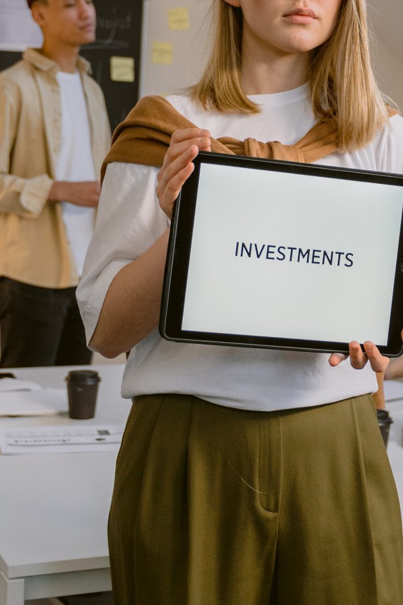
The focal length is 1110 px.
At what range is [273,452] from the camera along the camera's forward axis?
1.32 meters

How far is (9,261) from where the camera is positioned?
3.55 metres

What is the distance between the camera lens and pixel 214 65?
143 cm

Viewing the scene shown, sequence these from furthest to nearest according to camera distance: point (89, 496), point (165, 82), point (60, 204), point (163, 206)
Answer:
point (165, 82) > point (60, 204) > point (89, 496) > point (163, 206)

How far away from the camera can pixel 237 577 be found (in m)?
1.33

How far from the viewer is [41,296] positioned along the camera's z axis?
3.56 metres

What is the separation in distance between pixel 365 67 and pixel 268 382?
41cm

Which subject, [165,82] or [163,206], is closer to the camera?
[163,206]

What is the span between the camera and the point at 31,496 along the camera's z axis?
1.88 m

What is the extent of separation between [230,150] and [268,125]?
3.5 inches

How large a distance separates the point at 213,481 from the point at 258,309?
21cm

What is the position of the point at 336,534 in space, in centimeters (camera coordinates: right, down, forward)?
(16, 27, 134)

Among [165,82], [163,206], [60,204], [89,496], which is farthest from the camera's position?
[165,82]

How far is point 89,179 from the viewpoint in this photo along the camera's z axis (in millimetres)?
3813

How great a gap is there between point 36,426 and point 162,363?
1.07m

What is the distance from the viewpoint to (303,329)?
4.22ft

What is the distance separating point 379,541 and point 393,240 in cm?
36

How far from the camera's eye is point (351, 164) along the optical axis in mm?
1379

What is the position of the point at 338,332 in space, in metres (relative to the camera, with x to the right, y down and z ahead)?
(0.16, 0.03, 1.29)

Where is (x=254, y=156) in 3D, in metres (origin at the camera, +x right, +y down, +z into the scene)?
(0.06, -0.17, 1.30)

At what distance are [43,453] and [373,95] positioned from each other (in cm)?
109

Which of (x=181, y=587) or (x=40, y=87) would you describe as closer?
(x=181, y=587)

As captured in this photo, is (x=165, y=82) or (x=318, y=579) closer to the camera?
(x=318, y=579)
